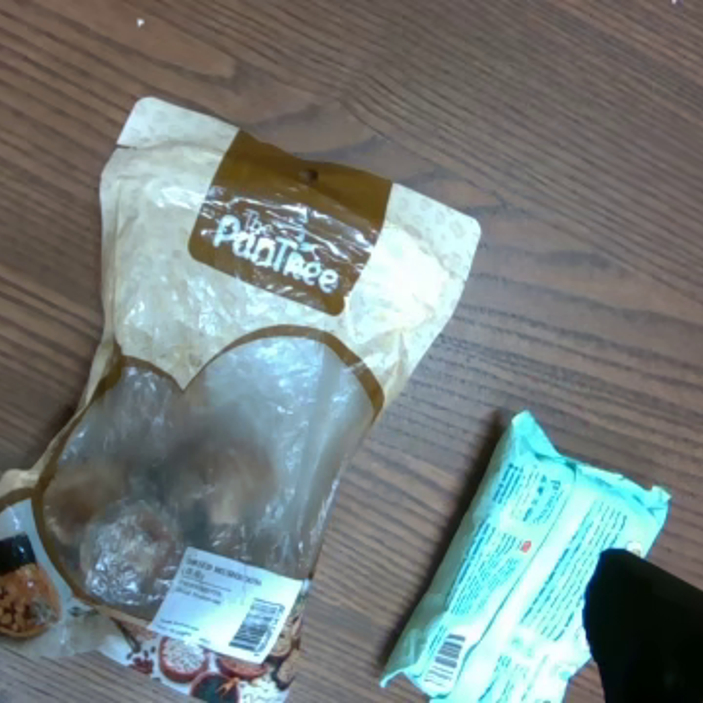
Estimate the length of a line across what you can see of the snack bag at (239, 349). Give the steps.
Physical span ≈ 20.8 cm
Opposite edges: (126, 665), (307, 162)
Span in the image = sqrt((307 - 126)^2 + (665 - 162)^2) = 535 px
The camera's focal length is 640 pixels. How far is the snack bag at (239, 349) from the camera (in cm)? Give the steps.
Depth = focal length * physical span / span in the image = 640 * 20.8 / 535 = 24.9 cm
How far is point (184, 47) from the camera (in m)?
0.268
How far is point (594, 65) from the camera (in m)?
0.283
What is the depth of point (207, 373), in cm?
24.2
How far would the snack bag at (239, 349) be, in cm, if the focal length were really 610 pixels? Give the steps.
Depth = focal length * physical span / span in the image = 610 * 20.8 / 535 = 23.7 cm
